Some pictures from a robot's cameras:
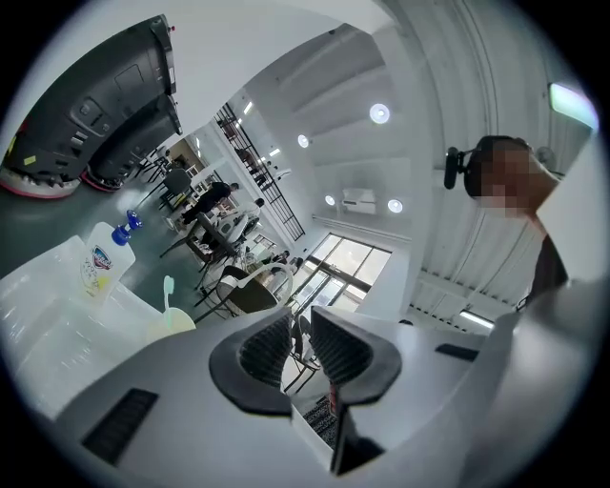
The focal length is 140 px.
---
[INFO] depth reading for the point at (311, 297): 5.4 meters.
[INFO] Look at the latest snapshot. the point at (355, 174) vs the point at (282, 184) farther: The point at (282, 184).
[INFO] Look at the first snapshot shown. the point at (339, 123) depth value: 4.3 meters.
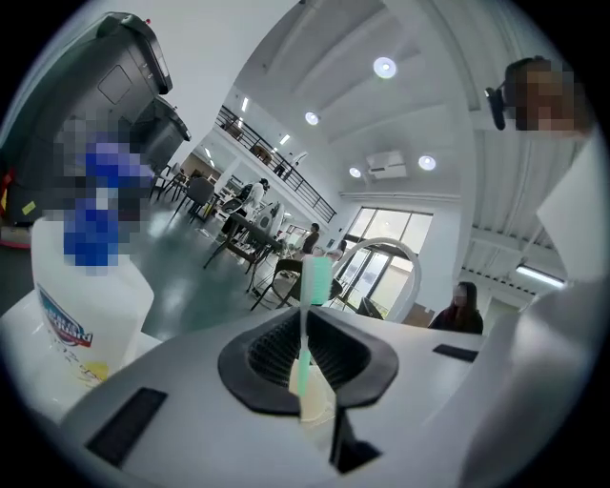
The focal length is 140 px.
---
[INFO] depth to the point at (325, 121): 4.9 meters.
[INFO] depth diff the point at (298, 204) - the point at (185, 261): 5.0 meters.
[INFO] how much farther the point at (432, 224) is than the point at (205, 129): 1.3 meters.
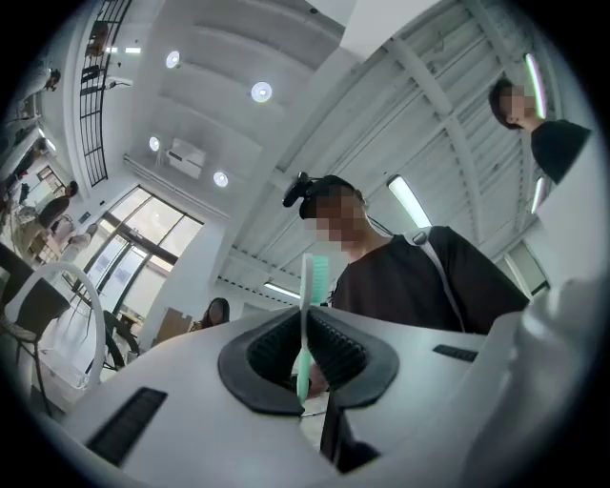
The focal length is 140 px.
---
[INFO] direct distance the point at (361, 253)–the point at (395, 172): 1.8 meters.
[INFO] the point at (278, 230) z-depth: 2.4 meters.
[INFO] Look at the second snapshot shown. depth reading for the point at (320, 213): 6.9 meters.
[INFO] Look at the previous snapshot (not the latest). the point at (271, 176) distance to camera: 5.3 meters.
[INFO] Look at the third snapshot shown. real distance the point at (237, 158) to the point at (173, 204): 2.9 meters.
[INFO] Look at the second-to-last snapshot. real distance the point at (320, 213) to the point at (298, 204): 1.3 meters.
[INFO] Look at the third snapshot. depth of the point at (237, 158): 4.2 meters.
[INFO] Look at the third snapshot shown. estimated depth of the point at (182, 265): 3.4 meters.
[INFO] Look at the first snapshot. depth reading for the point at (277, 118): 5.2 meters.
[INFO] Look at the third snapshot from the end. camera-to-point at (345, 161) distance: 5.3 meters.
